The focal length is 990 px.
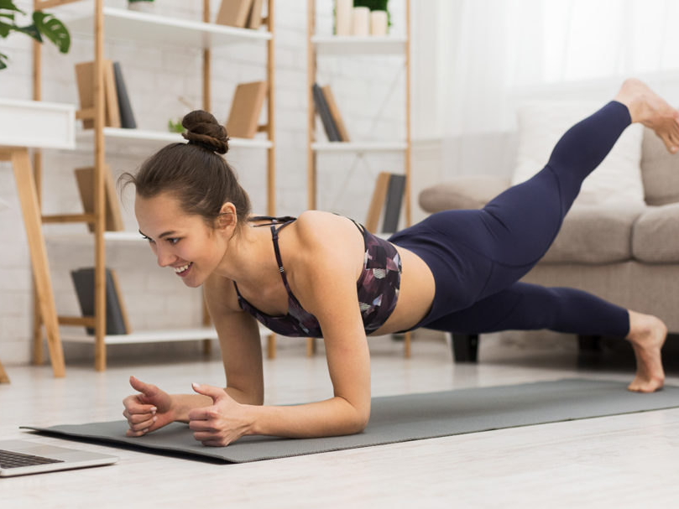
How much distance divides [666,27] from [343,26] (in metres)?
1.28

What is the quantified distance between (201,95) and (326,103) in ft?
1.66

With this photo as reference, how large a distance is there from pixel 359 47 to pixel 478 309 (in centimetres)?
198

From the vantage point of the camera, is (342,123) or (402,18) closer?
(342,123)

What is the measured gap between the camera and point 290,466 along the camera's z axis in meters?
1.48

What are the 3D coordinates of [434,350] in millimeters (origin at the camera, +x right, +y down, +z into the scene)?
(401, 409, 4214)

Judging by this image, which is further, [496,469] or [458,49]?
[458,49]

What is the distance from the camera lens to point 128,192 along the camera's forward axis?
3777 millimetres

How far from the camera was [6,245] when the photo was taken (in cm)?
344

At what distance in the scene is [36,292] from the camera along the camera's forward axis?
3.52 m

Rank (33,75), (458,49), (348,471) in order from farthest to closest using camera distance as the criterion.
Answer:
1. (458,49)
2. (33,75)
3. (348,471)

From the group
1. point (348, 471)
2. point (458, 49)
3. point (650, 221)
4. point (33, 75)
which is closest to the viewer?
point (348, 471)

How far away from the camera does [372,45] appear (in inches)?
158

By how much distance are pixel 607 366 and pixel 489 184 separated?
2.48 feet

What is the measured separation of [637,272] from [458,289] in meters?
1.18

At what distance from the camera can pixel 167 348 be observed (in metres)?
3.90

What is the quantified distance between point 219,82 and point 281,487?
297 centimetres

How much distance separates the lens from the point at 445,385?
2.80 metres

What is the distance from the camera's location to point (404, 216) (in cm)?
416

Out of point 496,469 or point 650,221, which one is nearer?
point 496,469

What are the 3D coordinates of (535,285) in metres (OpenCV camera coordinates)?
(0.47, 0.08, 2.42)

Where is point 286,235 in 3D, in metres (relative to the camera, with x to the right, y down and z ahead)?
(-0.09, -0.03, 1.73)

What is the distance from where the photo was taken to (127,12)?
3.33 meters
